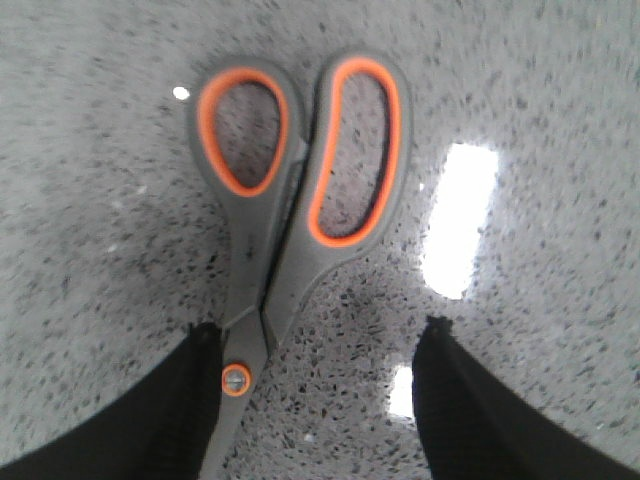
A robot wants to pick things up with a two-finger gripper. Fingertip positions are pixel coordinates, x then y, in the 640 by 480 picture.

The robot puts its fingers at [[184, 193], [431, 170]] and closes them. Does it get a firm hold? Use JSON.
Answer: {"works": true}

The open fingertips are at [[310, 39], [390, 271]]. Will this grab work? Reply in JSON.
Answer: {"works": true}

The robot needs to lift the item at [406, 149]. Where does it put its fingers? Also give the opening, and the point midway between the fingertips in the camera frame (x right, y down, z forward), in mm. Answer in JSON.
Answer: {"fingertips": [[198, 260], [433, 237]], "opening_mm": 84, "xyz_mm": [-2, 10, 175]}

